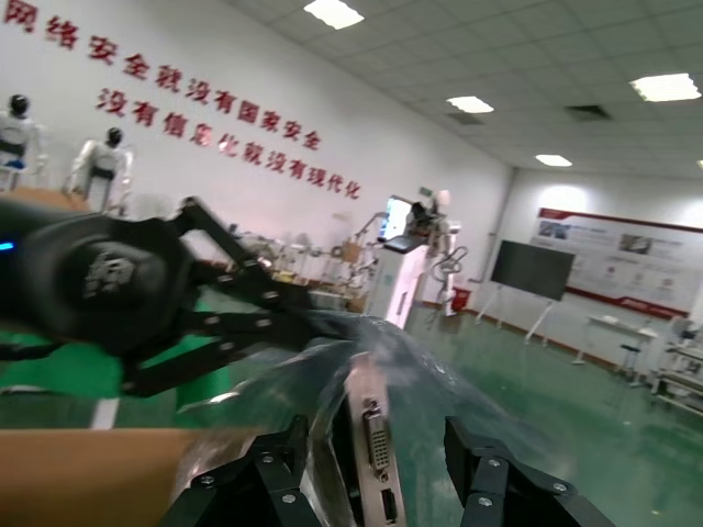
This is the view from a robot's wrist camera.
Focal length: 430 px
I want to know how far the spot at pixel x=64, y=494 is from the camera. 0.42 m
Compare the spot at pixel x=646, y=290 with the spot at pixel x=152, y=299: which one is closer to the camera? the spot at pixel x=152, y=299
I need to know: is the spot at pixel x=85, y=105 over 11 m from the camera? True or false? false
How far away from the viewer does the spot at pixel x=33, y=47 sit? 4.41 m
